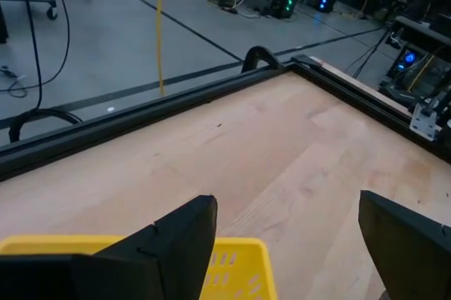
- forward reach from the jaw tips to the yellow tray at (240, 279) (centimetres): 5.7
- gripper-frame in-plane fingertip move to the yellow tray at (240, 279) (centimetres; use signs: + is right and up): (-2.6, -10.0)
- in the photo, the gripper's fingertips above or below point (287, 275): above
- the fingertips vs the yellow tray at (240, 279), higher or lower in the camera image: higher
